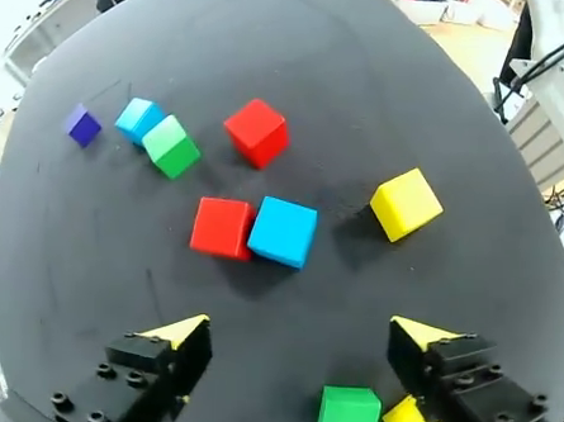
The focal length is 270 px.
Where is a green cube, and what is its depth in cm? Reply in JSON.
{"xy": [350, 415], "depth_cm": 11.3}
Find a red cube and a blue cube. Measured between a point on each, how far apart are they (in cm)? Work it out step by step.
Red cube: pixel (222, 228), depth ~ 14.5 cm
Blue cube: pixel (282, 231), depth ~ 14.3 cm
Gap in the image plane ~ 3.4 cm
Depth gap = 14.5 - 14.3 = 0.2 cm
Straight-line distance = sqrt(gap in the image plane**2 + depth gap**2) = sqrt(3.4**2 + 0.2**2) = 3.4 cm
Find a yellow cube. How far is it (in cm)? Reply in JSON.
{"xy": [404, 202], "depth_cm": 14.1}
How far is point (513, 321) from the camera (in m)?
0.143
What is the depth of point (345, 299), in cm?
15.9
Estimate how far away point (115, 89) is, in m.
0.231
